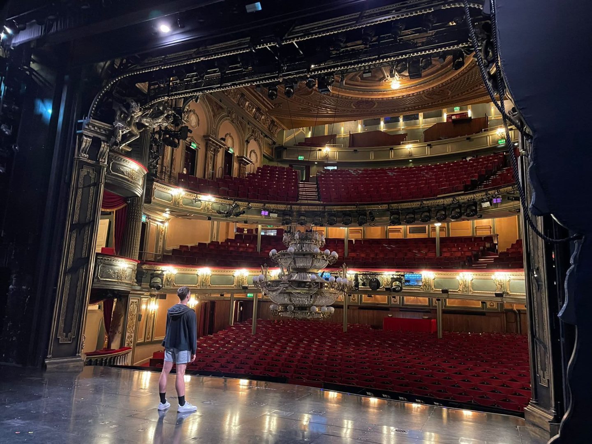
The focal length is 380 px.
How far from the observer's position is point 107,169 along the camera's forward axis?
6773 mm

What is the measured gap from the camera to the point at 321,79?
18.9 ft

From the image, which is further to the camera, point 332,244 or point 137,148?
point 332,244

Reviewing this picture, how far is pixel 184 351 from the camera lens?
354 cm

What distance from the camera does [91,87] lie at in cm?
618

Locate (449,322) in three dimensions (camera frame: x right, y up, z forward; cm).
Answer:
(611, -399, 1493)

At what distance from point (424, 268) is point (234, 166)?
9200 mm

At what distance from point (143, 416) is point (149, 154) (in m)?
9.23

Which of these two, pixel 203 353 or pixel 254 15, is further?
pixel 203 353

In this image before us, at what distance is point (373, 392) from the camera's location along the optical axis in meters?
4.73

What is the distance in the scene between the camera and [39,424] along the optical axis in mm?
3102

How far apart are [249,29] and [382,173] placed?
1371cm

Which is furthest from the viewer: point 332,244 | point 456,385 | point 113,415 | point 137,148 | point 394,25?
point 332,244

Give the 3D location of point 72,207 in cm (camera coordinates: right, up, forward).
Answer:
(-339, 22, 571)

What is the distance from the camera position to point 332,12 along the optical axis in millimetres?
4453

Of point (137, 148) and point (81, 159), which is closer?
point (81, 159)

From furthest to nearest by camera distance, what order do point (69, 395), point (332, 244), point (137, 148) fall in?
point (332, 244), point (137, 148), point (69, 395)

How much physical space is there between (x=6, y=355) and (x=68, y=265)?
149cm

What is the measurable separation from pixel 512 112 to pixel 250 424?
3494mm

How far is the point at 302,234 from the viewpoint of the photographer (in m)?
5.83

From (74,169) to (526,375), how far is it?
7837 mm

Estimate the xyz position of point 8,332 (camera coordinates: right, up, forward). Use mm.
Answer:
(-4181, -1611, 5469)

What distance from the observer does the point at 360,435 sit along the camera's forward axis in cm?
309
